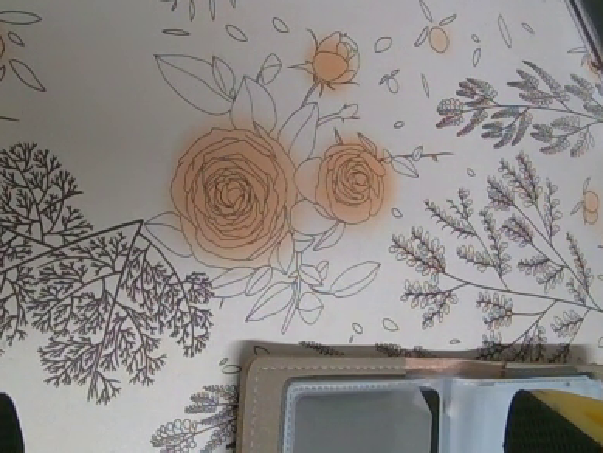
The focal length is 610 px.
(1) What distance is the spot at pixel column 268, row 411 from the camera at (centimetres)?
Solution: 17.7 centimetres, roughly.
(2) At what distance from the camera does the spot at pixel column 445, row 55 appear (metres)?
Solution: It's 0.219 metres away.
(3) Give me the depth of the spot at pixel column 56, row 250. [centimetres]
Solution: Its depth is about 14.8 centimetres.
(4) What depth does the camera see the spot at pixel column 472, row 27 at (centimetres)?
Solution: Depth: 22.6 centimetres.
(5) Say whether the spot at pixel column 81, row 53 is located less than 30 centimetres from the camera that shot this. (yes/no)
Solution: yes
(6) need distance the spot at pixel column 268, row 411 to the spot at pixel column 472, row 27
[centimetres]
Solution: It comes to 15.5 centimetres.
